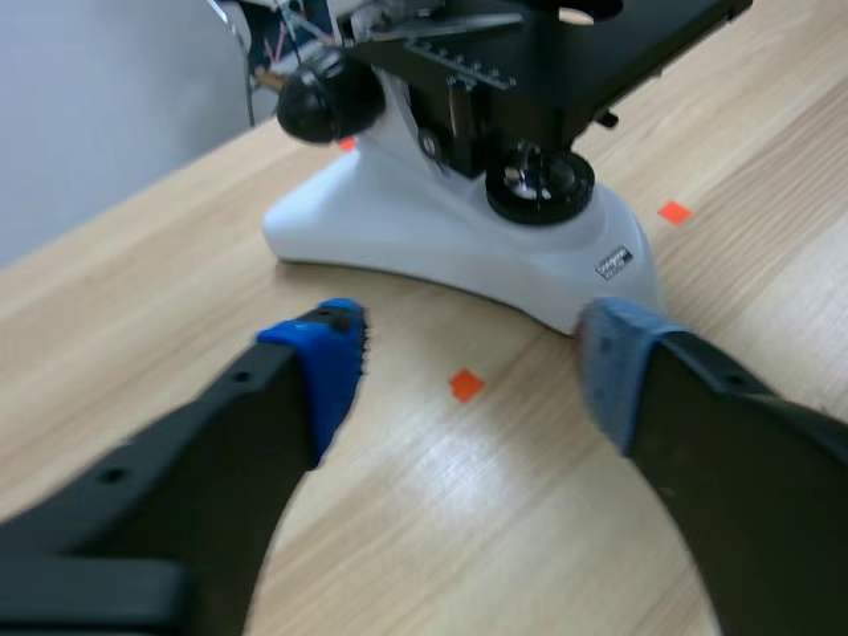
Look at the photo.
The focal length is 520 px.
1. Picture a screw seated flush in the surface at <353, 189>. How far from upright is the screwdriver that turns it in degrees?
14
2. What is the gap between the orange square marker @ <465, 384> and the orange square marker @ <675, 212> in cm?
19.6
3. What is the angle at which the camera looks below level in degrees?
52
